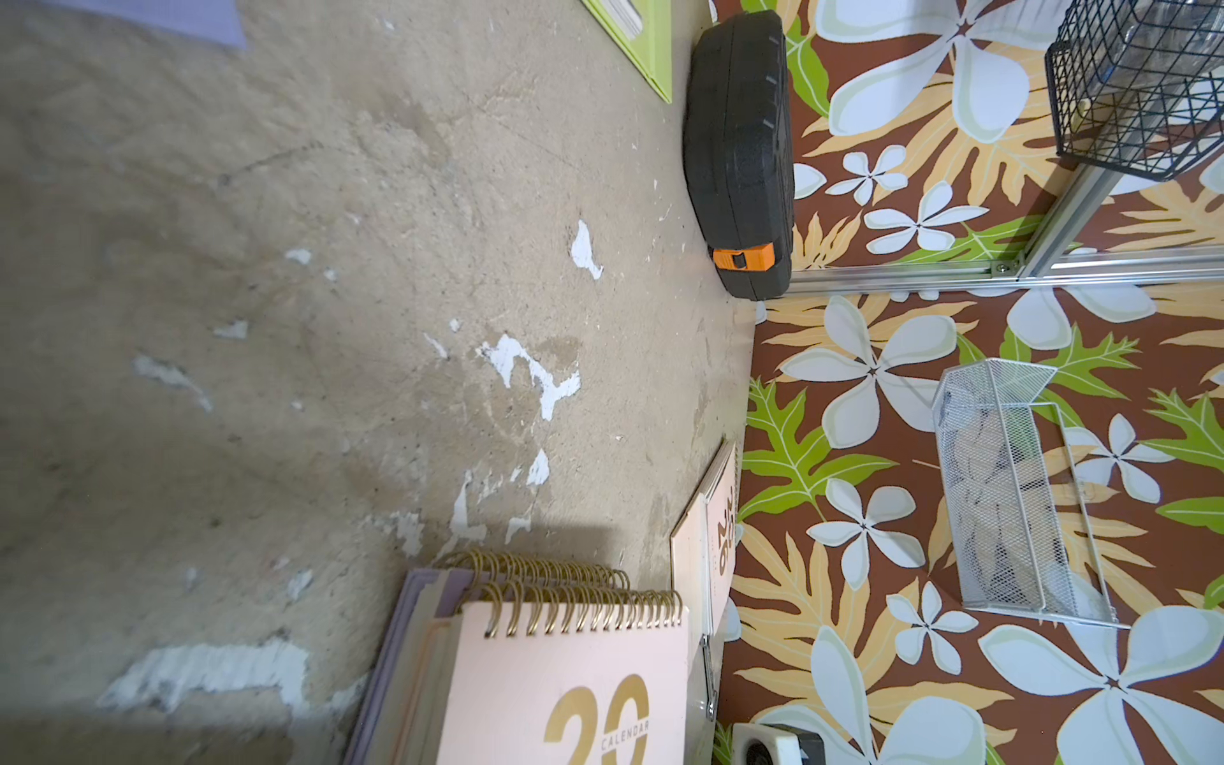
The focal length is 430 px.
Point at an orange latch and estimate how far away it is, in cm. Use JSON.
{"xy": [754, 259], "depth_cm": 40.0}
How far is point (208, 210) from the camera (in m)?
0.079
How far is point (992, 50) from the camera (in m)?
0.413
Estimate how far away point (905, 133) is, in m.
0.505
